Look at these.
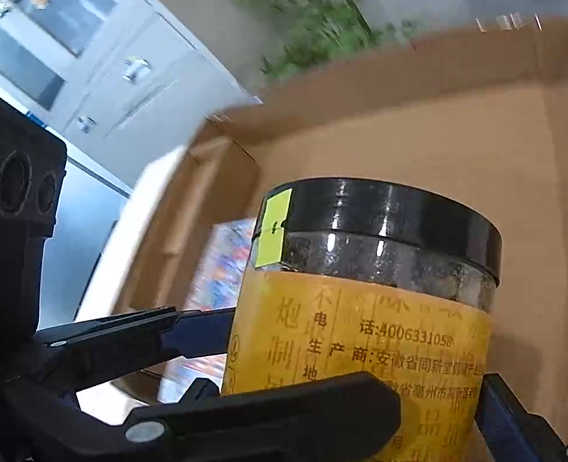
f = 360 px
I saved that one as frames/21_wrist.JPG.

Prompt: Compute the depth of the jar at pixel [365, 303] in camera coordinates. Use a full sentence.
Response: The jar at pixel [365, 303] lies at roughly 3.3 in from the camera.

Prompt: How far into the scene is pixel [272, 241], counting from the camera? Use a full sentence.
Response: Looking through the camera, pixel [272, 241] is about 4.0 in away.

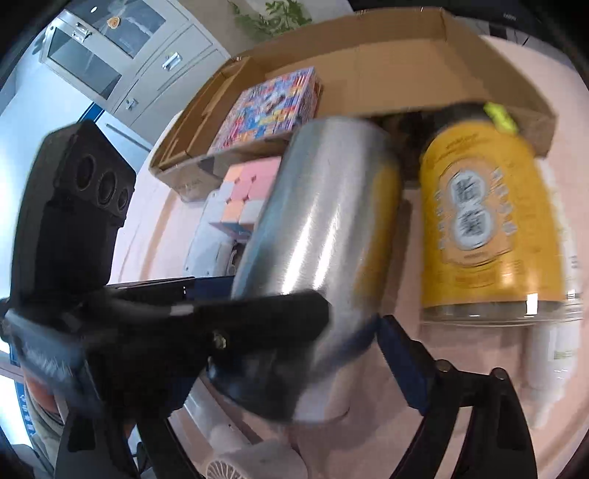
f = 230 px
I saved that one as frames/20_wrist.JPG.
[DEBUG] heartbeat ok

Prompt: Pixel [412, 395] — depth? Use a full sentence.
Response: From where the picture was taken, pixel [412, 395] is about 2.7 in away.

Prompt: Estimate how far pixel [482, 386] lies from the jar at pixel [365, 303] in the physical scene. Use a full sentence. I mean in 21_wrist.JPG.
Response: The Euclidean distance from the jar at pixel [365, 303] to pixel [482, 386] measures 2.1 in.

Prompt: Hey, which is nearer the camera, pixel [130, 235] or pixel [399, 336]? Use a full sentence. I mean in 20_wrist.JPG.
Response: Of pixel [130, 235] and pixel [399, 336], the one in front from the camera's view is pixel [399, 336].

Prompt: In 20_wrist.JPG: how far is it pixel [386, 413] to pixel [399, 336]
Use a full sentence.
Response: The direct distance between pixel [386, 413] and pixel [399, 336] works out to 3.8 in.

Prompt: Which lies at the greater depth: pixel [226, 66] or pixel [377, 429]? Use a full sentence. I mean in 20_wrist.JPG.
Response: Comparing how far pixel [226, 66] and pixel [377, 429] are from the camera, the farther is pixel [226, 66].

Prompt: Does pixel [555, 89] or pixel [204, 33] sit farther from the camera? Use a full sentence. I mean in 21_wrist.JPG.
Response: Between pixel [555, 89] and pixel [204, 33], the more distant from the lens is pixel [204, 33].

